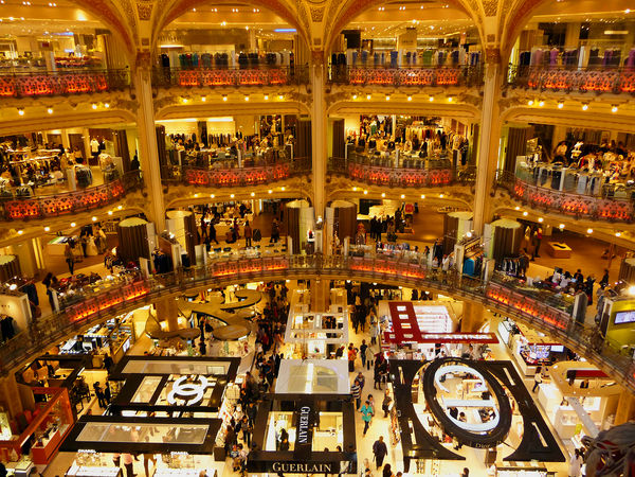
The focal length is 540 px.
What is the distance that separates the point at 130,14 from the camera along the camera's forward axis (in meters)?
20.3

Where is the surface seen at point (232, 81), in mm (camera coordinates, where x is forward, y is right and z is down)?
(21859, -3468, -6398)

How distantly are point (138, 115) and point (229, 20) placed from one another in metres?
8.35

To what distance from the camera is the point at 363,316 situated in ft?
80.3

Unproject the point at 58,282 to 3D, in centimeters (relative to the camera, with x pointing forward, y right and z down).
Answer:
(2172, -1047, 178)

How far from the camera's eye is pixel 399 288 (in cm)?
2656

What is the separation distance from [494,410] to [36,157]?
22.5 m

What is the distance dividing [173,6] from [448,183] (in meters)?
13.2

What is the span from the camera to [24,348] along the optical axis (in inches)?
658

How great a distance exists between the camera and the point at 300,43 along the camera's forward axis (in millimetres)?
23750

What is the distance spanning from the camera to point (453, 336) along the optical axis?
2097 cm

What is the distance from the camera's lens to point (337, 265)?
912 inches

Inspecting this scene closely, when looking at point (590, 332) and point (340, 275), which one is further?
point (340, 275)

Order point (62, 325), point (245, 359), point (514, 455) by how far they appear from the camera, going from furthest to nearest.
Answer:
point (245, 359) → point (62, 325) → point (514, 455)

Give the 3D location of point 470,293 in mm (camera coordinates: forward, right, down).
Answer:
(20672, 5887, 2098)

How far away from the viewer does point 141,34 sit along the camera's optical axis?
2066cm

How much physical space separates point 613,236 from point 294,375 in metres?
13.2

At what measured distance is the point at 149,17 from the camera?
20.6 meters

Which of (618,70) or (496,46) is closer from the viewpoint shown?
(618,70)

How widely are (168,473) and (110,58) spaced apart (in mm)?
16305

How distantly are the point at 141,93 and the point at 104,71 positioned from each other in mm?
1799

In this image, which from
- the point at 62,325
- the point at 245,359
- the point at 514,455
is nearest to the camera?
the point at 514,455

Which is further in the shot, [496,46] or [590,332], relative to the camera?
[496,46]
